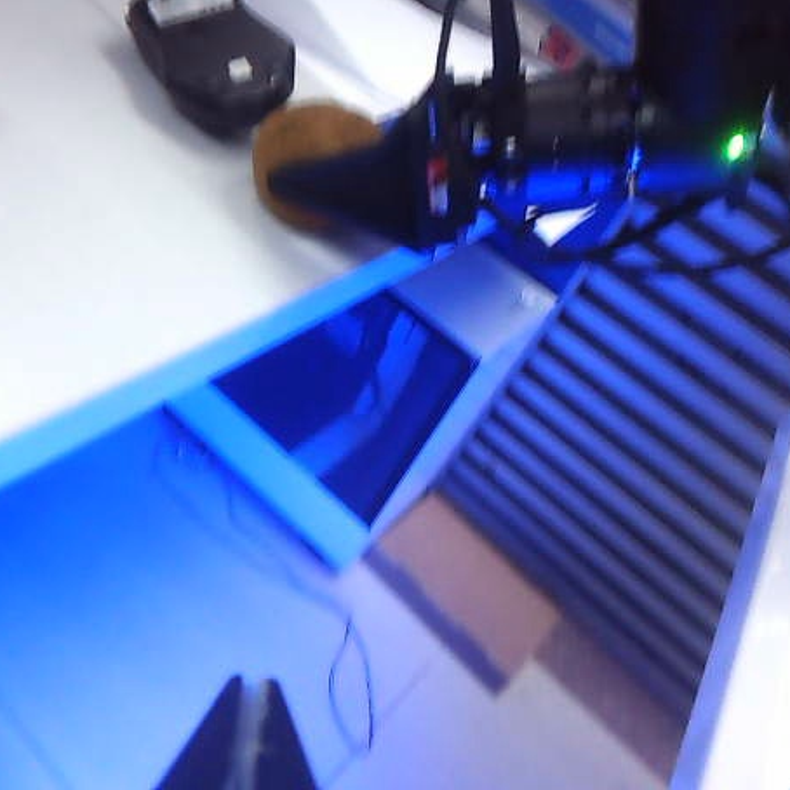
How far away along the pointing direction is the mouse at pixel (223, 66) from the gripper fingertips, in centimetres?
35.3 cm ahead.
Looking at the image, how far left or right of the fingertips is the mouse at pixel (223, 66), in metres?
0.047 m to the left.
